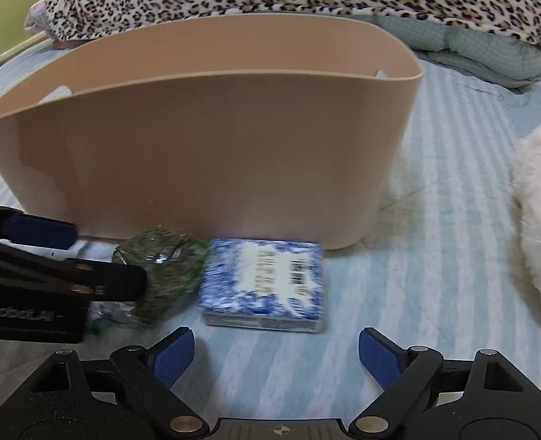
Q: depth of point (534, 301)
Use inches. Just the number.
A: 6.3
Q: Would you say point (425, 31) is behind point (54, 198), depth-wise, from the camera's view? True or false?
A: true
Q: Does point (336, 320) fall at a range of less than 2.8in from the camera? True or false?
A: false
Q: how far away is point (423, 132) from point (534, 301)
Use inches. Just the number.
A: 8.1
